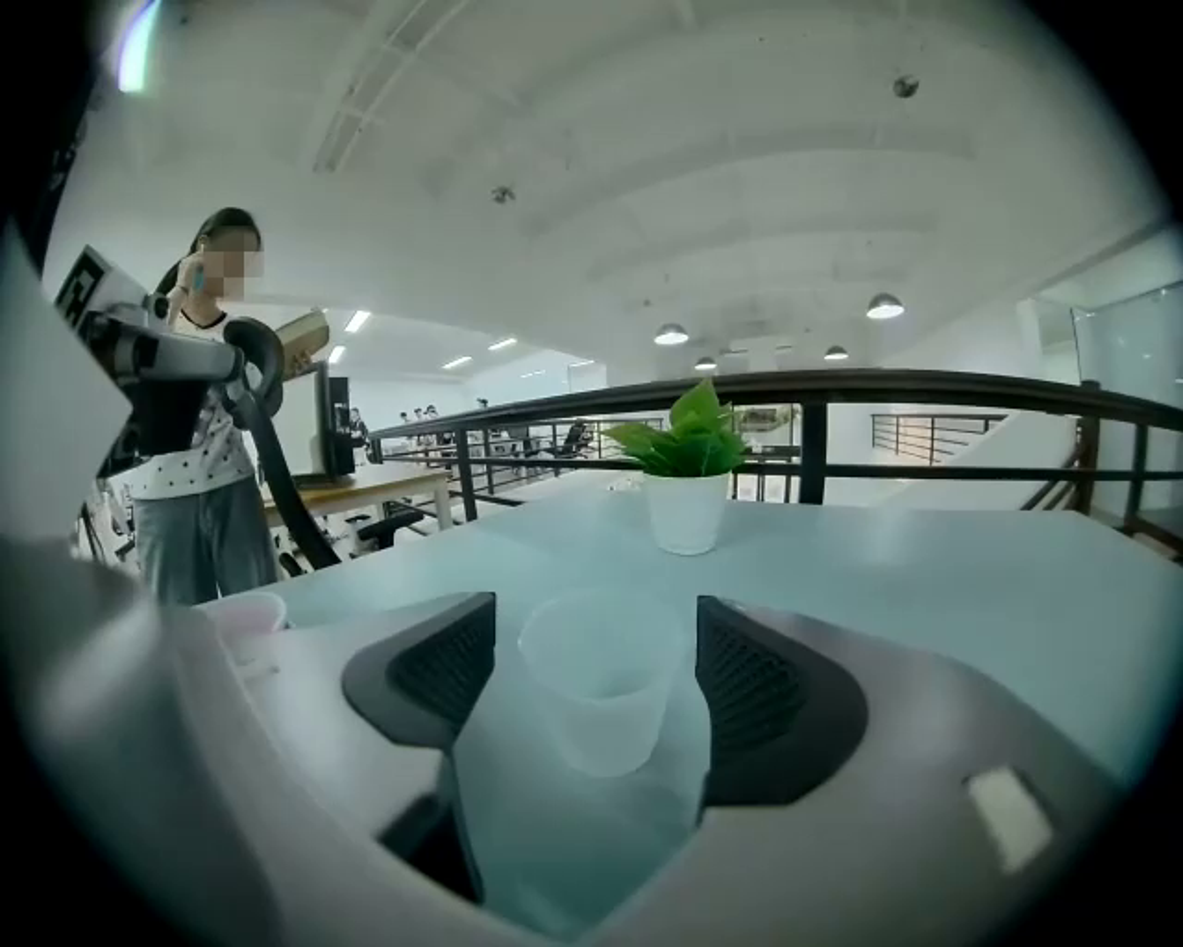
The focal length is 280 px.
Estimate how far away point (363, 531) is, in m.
0.761
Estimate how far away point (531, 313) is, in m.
3.718
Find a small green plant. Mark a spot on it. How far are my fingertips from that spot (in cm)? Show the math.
Where the fingertips would meet: pixel (575, 597), depth ≈ 10.7 cm
Small green plant: pixel (699, 444), depth ≈ 30.5 cm
Ahead = object depth - fingertip depth = 30.5 - 10.7 = 19.8 cm
Right of the fingertips ≈ 12.9 cm
Down from the fingertips ≈ -7.7 cm
Straight-line distance = sqrt(ahead^2 + right^2 + down^2) = sqrt(19.8^2 + 12.9^2 + (-7.7)^2) = 24.9 cm
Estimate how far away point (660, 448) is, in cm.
33.7
